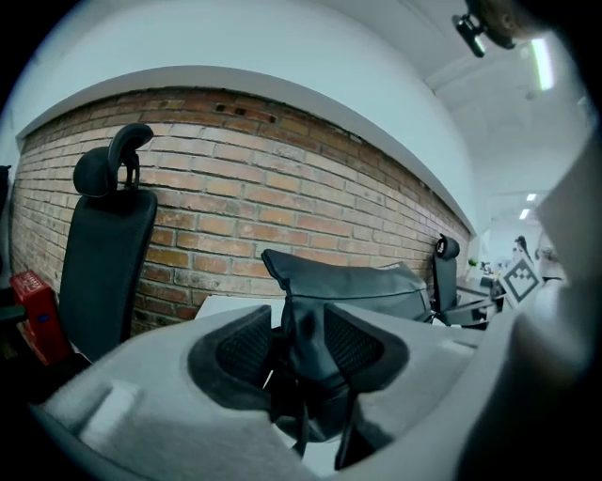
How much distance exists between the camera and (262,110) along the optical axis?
400 millimetres

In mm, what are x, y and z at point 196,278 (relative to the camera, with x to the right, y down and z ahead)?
(-319, 123, 367)

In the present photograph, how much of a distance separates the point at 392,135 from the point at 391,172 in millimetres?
234

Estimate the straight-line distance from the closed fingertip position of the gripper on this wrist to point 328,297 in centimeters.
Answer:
1.8

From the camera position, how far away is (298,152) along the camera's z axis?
45.7cm

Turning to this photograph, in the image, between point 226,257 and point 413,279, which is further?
point 226,257

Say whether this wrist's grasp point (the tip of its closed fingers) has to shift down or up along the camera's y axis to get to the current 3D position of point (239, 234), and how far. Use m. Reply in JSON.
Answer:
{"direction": "up", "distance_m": 0.066}

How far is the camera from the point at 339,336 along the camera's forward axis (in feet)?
0.256

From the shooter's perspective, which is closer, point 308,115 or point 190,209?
point 190,209

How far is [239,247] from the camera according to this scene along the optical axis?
1.346ft

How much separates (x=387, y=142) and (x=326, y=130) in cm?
26.1

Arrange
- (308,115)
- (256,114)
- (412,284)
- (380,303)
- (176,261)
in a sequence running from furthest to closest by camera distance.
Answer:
(308,115), (256,114), (176,261), (412,284), (380,303)

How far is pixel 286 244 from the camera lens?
0.460 m

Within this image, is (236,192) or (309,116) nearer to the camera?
(236,192)

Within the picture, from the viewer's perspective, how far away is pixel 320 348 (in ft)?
0.303

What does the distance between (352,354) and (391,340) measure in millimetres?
33

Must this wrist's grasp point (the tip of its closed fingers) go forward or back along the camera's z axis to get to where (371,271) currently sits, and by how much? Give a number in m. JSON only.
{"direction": "forward", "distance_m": 0.083}

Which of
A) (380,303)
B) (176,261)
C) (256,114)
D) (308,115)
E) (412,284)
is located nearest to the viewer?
(380,303)

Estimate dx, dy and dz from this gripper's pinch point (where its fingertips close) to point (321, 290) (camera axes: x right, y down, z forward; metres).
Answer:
(0.010, -0.008, 0.008)

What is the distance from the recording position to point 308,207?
48.1 cm

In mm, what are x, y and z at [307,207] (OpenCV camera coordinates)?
(21, -108, 479)

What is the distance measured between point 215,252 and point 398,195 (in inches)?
33.86

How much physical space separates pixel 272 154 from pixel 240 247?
1.054ft

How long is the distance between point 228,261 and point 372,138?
0.721m

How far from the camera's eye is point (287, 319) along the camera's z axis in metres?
0.097

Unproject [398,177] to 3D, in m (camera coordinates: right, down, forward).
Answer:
(0.532, -0.337, 0.650)

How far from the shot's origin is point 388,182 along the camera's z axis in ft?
2.040
